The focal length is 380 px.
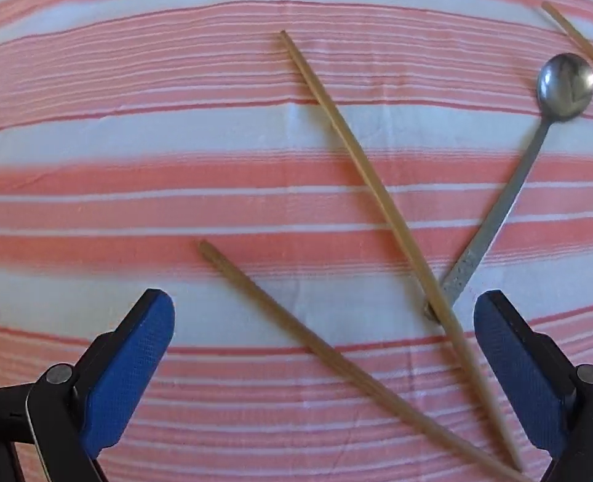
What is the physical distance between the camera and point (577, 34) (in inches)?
7.43

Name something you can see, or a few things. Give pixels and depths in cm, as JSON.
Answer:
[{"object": "spoon", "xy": [516, 187], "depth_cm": 15.2}, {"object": "striped cloth", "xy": [110, 150], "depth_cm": 15.6}, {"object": "long chopstick", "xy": [387, 212], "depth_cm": 14.7}]

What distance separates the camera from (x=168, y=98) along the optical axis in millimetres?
166

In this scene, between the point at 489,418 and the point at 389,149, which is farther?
the point at 389,149

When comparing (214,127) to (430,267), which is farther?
(214,127)

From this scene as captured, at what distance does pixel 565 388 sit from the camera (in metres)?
0.062

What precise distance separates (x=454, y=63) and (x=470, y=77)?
12 mm

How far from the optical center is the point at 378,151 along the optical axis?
15.8 centimetres

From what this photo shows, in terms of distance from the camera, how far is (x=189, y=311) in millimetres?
133

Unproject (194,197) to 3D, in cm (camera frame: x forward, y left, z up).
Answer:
(14.9, 4.1, 1.7)

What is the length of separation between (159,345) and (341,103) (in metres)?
0.128

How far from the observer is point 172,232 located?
14.4 cm

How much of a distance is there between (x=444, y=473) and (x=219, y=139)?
16.1 cm

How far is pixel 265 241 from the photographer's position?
14.3 cm

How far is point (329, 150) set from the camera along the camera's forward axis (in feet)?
0.516

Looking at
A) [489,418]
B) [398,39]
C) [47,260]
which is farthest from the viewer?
[398,39]

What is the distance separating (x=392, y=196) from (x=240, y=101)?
3.19 inches

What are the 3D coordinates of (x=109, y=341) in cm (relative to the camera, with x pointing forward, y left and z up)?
(8.6, 4.7, -2.7)
